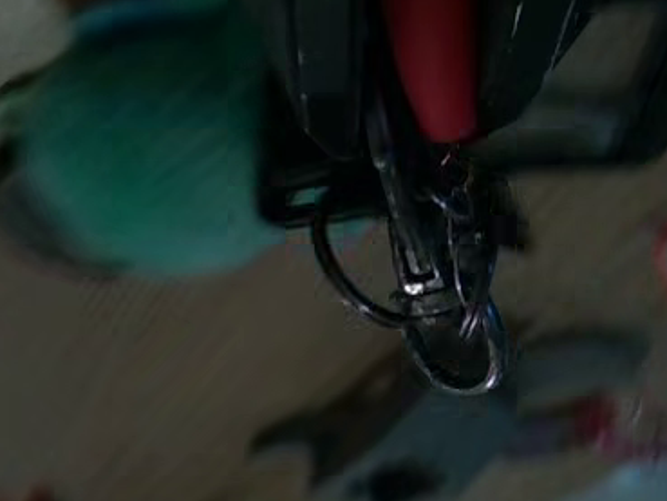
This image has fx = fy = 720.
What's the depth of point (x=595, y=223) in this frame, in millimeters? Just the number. 310
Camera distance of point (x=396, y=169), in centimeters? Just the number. 10.0
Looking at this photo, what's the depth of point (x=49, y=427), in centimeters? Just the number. 38.7
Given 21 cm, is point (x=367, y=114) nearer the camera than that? Yes.
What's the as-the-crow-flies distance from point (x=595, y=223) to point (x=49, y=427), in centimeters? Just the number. 29.7
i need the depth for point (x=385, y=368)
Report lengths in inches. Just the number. 14.7
